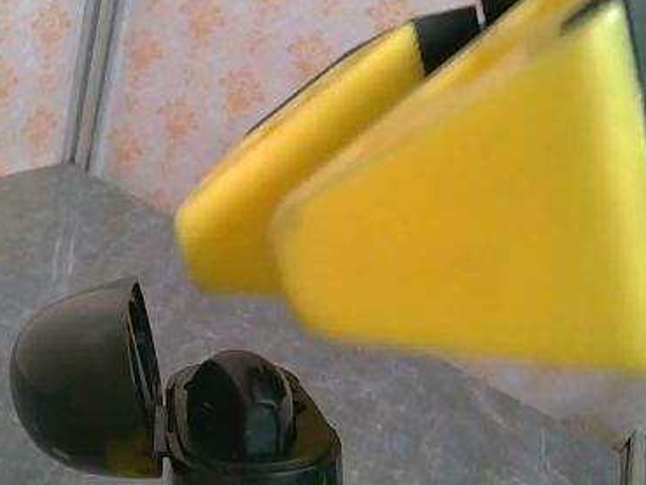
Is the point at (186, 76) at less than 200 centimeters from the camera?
yes
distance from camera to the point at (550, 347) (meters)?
0.068 meters from the camera.
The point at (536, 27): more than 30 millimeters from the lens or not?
yes
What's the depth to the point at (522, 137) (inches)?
Approximately 2.5 inches.
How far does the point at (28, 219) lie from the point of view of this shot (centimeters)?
The depth is 69.2 centimeters.
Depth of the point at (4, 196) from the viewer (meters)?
Maybe 0.717 meters.
